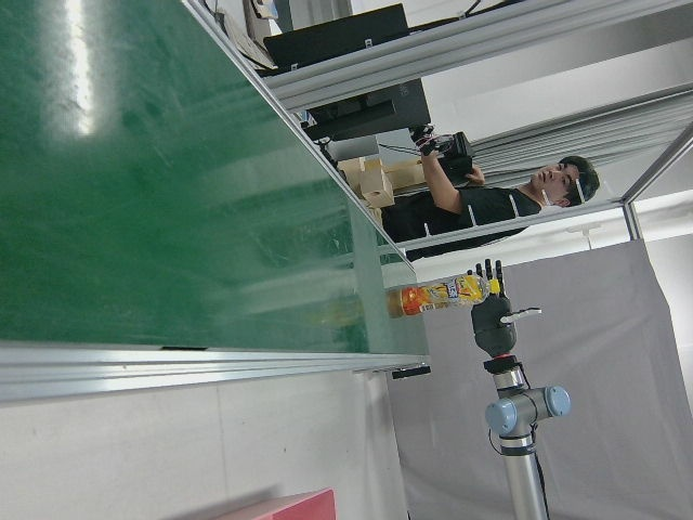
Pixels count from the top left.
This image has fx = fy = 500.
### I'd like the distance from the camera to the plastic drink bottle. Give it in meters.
1.210 m

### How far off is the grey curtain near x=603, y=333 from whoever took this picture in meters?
1.588 m

